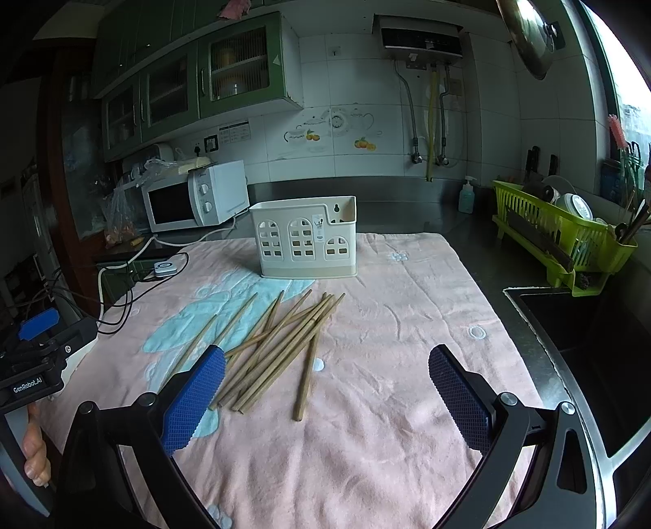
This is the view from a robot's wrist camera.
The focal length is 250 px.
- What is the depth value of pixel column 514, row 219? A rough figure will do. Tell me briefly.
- Somewhere near 54cm.
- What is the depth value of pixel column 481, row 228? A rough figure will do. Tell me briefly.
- Somewhere near 76cm.
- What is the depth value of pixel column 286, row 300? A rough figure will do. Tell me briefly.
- Somewhere near 43cm.
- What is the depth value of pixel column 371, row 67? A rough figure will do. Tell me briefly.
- Somewhere near 85cm.
